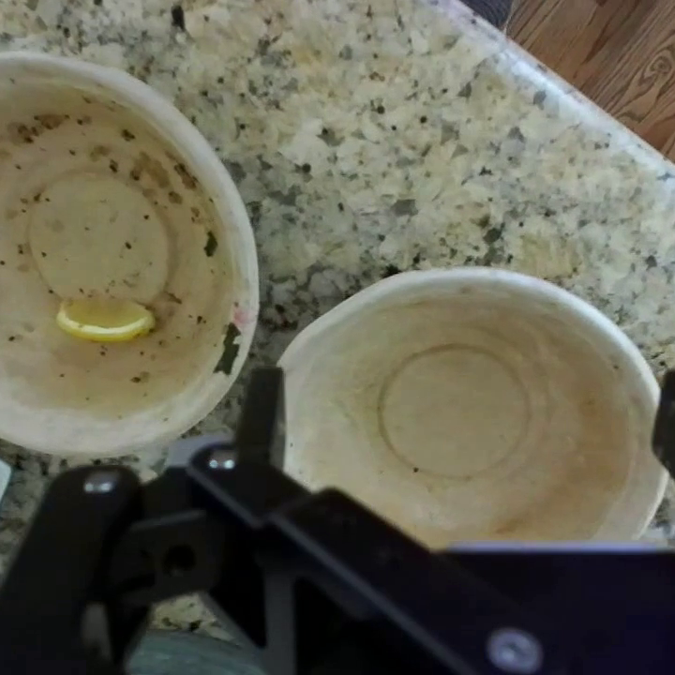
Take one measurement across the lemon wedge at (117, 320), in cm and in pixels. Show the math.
Actual size ≈ 5.8 cm
Endpoints: (55, 317), (155, 322)
Size in the image = √((155 - 55)² + (322 - 317)²) = 100 px
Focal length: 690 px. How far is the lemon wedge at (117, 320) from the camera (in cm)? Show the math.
Depth = focal length · actual size / size in the image = 690 · 5.8 / 100 = 40.0 cm
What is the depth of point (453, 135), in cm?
35.8
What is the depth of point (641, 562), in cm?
9.4
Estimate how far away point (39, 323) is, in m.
0.41
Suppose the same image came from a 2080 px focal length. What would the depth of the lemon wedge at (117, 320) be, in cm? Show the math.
Depth = focal length · actual size / size in the image = 2080 · 5.8 / 100 = 120.6 cm
